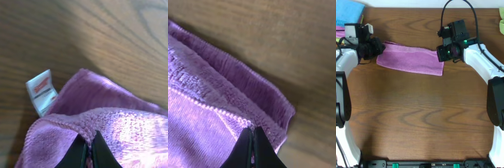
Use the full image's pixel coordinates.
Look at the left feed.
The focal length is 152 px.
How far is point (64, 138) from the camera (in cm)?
12.9
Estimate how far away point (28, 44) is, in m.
0.124
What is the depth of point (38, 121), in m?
0.124
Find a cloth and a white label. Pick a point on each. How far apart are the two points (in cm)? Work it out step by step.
Cloth: at (134, 130), depth ≈ 17.9 cm
White label: at (41, 91), depth ≈ 13.0 cm
Difference in the image plane ≈ 10.6 cm
Depth difference = 17.9 - 13.0 = 4.9 cm
Total distance = √(difference in the image plane² + depth difference²) = √(10.6² + 4.9²) = 11.7 cm
